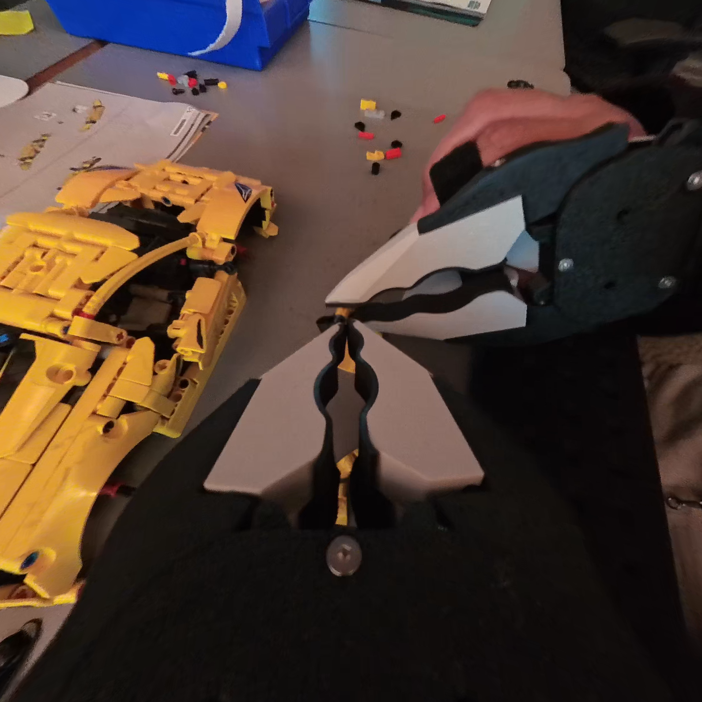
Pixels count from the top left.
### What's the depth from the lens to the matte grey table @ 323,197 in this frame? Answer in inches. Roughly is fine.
About 10 in from the camera.

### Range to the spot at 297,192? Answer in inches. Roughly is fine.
I'd estimate 10 in.

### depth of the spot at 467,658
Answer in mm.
Maybe 40 mm.

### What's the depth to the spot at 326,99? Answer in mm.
It's roughly 340 mm from the lens.

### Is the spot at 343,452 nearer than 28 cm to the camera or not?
Yes

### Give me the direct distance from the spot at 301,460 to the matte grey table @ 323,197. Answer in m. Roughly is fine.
approx 0.25 m

